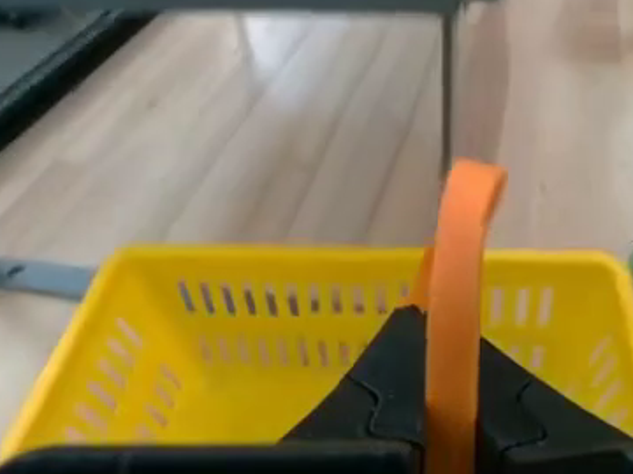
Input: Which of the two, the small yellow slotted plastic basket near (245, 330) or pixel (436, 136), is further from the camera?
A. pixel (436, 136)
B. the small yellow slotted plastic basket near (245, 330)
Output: A
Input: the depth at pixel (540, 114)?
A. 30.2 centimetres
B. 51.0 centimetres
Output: A
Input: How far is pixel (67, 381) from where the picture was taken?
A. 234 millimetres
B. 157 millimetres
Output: B
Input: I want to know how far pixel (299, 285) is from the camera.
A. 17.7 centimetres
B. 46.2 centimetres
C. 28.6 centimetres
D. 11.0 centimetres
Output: A
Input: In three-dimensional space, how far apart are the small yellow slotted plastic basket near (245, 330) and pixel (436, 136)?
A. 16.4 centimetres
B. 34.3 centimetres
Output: A
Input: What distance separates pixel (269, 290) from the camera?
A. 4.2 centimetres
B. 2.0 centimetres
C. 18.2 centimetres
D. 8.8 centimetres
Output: C
